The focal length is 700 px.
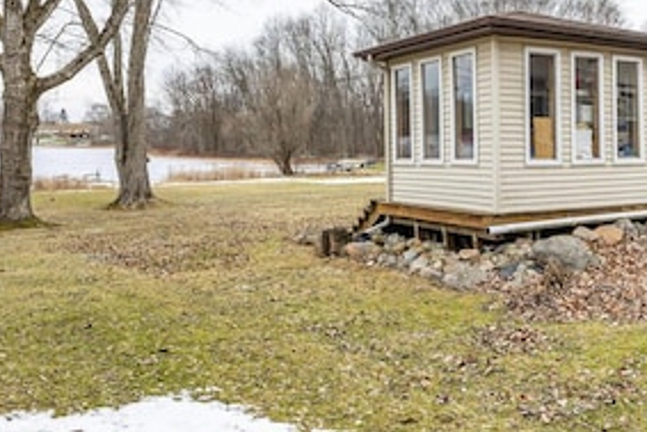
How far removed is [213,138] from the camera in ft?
171

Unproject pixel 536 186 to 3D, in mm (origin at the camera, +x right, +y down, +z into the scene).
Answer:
(2916, -408, 9275)

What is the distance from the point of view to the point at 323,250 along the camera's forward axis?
10896 millimetres

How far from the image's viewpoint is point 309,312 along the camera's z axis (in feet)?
24.0

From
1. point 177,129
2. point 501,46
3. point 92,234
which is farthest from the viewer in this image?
point 177,129

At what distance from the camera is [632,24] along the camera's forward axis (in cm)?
4177

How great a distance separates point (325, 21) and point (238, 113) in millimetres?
9263

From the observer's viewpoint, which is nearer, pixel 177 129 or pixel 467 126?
pixel 467 126

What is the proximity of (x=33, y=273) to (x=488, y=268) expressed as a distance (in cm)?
592

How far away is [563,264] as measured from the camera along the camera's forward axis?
815cm

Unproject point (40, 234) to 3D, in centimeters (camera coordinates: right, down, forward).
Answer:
(-543, 29, 1474)

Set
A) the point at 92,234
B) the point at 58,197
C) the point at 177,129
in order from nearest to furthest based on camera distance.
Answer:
the point at 92,234, the point at 58,197, the point at 177,129

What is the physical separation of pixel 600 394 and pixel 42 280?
7.07 metres

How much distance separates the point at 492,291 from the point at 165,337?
3637 millimetres

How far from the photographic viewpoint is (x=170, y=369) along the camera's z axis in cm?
556

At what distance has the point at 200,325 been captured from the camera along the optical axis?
6.82m

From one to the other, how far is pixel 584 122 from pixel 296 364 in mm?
6071

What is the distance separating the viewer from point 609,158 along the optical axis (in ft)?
32.1

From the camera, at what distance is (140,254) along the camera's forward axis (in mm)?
11575

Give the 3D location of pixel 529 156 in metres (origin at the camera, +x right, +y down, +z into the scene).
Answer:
(2.80, -0.81, 9.19)

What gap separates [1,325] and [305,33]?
4658 centimetres

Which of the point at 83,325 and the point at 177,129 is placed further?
the point at 177,129

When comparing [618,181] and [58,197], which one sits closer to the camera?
[618,181]
